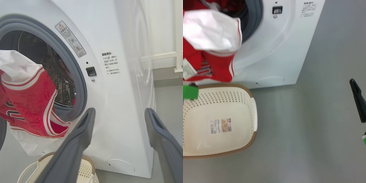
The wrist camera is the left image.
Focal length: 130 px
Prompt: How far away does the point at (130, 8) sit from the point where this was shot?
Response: The depth is 0.25 m.

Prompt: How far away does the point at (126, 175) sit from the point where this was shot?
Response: The depth is 0.46 m.

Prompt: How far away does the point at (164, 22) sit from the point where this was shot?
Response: The depth is 0.76 m.

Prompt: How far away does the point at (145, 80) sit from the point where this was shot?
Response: The depth is 0.38 m.

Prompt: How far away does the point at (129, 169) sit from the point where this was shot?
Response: The depth is 0.42 m.

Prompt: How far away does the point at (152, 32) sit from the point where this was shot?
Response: The depth is 0.82 m.

